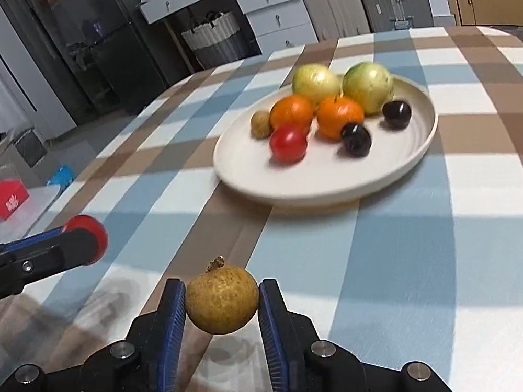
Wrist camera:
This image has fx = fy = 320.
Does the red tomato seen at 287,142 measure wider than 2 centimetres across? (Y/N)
Y.

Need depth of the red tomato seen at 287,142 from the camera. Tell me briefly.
About 25.2 centimetres from the camera.

